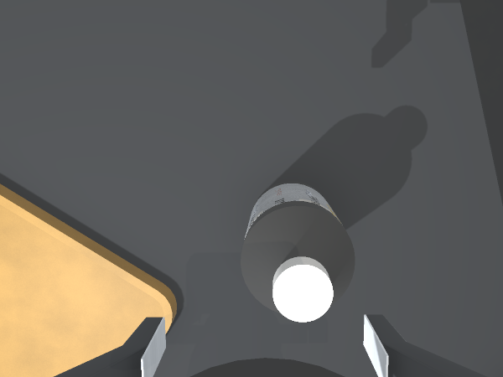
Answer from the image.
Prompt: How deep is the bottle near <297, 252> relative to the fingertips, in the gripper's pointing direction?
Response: Something like 8.2 cm.

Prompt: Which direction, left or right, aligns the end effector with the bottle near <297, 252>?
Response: Should be right.

